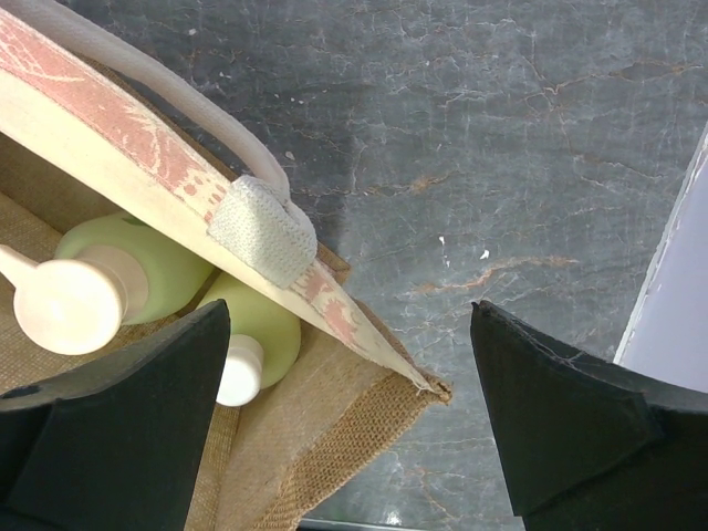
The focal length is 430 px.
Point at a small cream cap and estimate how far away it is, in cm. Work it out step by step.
Position in the image: (239, 387)
Edges: (235, 406), (251, 338)
Apparent size = √((251 − 235)² + (406 − 338)²) = 70 px
Actual size ≈ 4.2 cm
Depth = focal length × actual size ÷ apparent size = 430 × 4.2 ÷ 70 = 25.8 cm
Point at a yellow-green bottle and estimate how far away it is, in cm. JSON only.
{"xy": [263, 345], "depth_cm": 28.4}
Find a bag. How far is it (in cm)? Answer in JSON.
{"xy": [90, 152], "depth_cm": 17.6}
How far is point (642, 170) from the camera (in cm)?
42.5
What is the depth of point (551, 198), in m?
0.42
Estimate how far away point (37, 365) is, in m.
0.23
